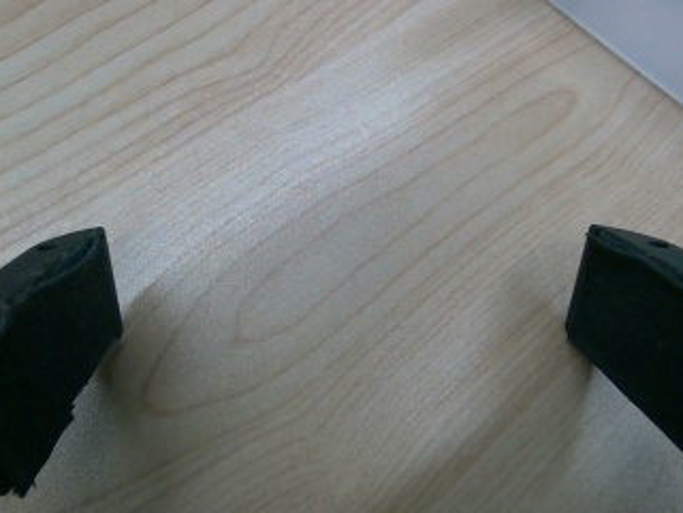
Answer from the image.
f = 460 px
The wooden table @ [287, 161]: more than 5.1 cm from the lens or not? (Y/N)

Y

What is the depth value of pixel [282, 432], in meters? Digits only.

0.086

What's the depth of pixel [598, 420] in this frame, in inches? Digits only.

3.6

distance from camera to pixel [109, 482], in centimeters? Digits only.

8.0

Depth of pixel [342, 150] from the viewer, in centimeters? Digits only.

11.1

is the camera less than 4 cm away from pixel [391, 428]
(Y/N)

N

